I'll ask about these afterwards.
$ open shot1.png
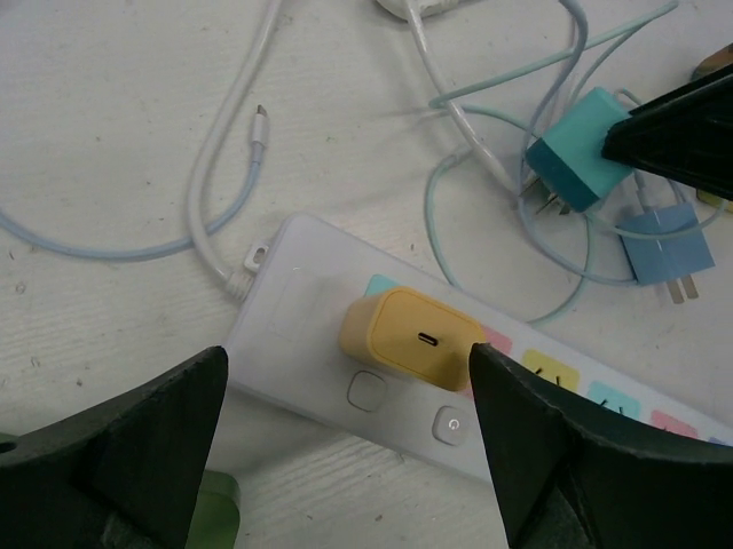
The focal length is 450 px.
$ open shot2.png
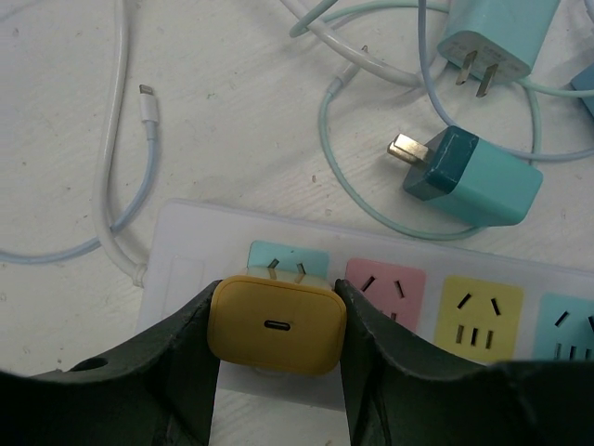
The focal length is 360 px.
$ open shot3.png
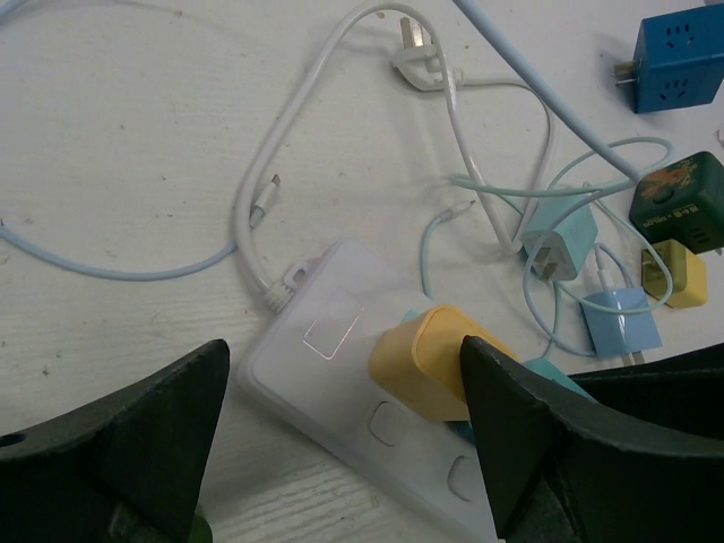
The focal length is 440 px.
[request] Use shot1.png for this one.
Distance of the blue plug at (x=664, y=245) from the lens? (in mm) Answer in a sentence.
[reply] The distance between the lens and the blue plug at (x=664, y=245) is 256 millimetres.
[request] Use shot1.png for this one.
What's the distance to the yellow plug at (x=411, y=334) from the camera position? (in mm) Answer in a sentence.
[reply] Judging by eye, the yellow plug at (x=411, y=334) is 152 millimetres from the camera.
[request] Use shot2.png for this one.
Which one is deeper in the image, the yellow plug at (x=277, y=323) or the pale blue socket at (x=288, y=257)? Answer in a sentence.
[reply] From the camera's viewpoint, the farther of the pale blue socket at (x=288, y=257) and the yellow plug at (x=277, y=323) is the pale blue socket.
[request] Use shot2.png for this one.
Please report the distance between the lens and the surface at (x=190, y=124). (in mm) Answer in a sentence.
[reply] The camera is separated from the surface at (x=190, y=124) by 190 millimetres.
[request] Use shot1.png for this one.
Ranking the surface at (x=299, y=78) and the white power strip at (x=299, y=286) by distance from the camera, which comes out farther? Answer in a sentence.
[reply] Of the surface at (x=299, y=78) and the white power strip at (x=299, y=286), the camera is farther from the surface at (x=299, y=78).
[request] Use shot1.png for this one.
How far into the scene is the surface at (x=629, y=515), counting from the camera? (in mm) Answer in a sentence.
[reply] The camera sees the surface at (x=629, y=515) at a depth of 60 millimetres.
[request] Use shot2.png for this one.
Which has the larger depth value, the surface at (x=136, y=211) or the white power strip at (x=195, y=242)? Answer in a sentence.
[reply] Depth comparison of the surface at (x=136, y=211) and the white power strip at (x=195, y=242): the farther is the surface at (x=136, y=211).
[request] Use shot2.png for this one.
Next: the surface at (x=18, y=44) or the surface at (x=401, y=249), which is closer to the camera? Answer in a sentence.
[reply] Comparing the surface at (x=18, y=44) and the surface at (x=401, y=249), the smaller distance from the camera belongs to the surface at (x=401, y=249).
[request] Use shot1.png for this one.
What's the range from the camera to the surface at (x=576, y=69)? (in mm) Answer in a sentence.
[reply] The z-distance from the camera to the surface at (x=576, y=69) is 291 millimetres.
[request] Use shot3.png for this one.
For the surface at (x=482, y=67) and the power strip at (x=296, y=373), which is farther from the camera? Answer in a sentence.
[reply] From the camera's viewpoint, the farther of the surface at (x=482, y=67) and the power strip at (x=296, y=373) is the surface at (x=482, y=67).
